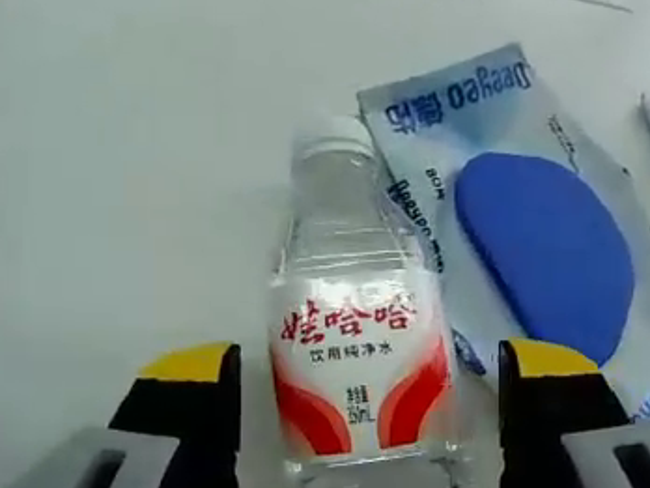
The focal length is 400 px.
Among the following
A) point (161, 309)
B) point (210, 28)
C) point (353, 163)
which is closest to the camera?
point (353, 163)

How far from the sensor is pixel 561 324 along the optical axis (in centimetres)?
14.0

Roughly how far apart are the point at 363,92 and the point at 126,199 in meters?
0.13

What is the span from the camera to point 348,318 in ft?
0.32

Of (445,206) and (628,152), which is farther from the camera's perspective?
(628,152)

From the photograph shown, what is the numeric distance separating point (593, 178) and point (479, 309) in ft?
0.32

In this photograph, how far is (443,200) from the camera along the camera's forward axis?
0.16 m

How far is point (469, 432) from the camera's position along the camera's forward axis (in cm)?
13.5

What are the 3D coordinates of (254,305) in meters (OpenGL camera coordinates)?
(-0.028, -0.025, -0.157)

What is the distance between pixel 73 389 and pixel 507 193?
21.1 cm

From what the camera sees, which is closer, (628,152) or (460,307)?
(460,307)

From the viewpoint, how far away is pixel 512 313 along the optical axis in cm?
14.5

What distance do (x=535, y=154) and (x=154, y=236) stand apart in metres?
0.19

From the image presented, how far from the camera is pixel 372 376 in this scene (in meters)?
0.09

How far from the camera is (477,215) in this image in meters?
0.16

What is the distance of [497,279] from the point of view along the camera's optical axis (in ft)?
0.49

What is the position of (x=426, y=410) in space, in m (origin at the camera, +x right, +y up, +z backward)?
(0.024, -0.042, -0.090)

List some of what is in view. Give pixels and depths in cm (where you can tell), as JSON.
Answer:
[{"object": "white bench", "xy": [133, 101], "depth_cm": 19.9}, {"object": "blue-white pouch", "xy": [540, 225], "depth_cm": 15.5}, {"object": "water bottle", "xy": [355, 382]}]
